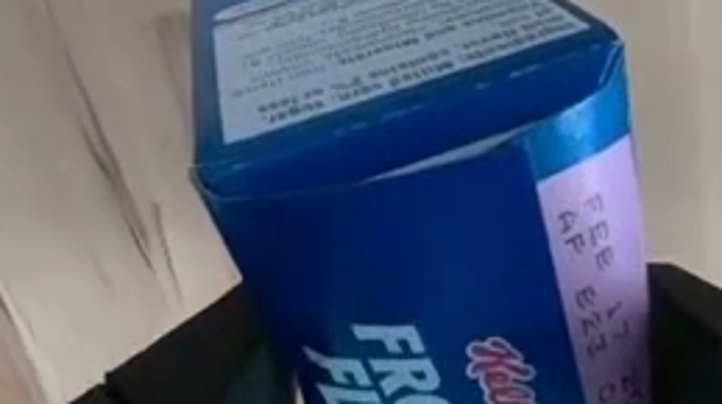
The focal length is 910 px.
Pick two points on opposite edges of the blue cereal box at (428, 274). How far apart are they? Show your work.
Real size ≈ 3.9 cm
Edge pixels: (254, 297), (641, 246)
Size in the image = sqrt((641 - 254)^2 + (297 - 246)^2) = 390 px
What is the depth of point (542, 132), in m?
0.08
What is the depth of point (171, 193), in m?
0.22
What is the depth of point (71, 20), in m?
0.20
